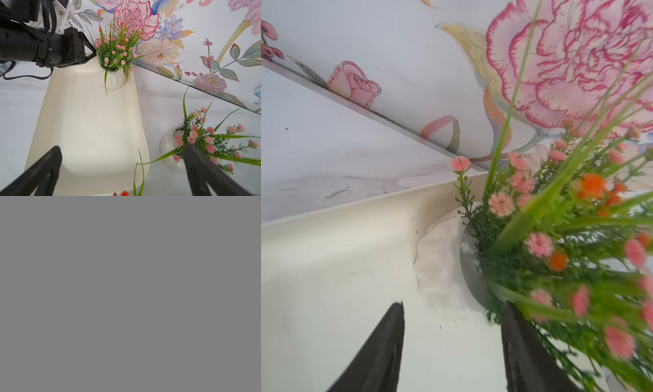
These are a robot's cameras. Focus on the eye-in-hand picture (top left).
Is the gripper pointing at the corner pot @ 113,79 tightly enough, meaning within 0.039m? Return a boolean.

false

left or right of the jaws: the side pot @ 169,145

right

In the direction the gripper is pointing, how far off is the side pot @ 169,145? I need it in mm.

roughly 126mm

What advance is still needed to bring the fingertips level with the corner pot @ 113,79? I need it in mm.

roughly 282mm

